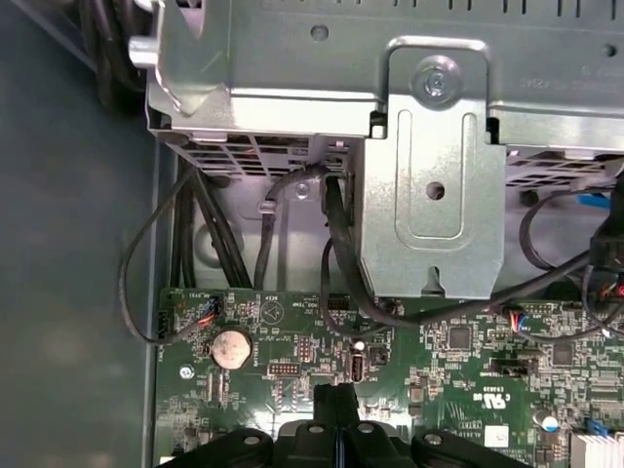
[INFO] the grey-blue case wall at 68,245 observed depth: 13.0 centimeters
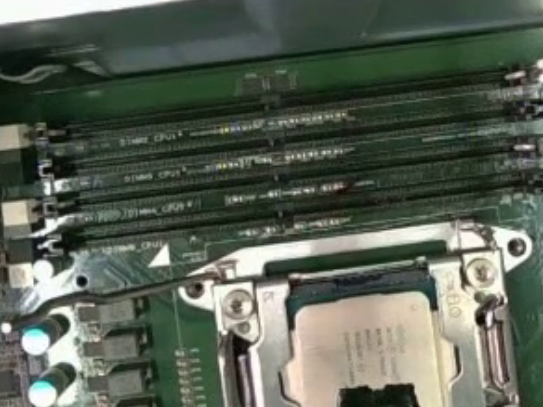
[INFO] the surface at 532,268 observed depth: 21.5 centimeters
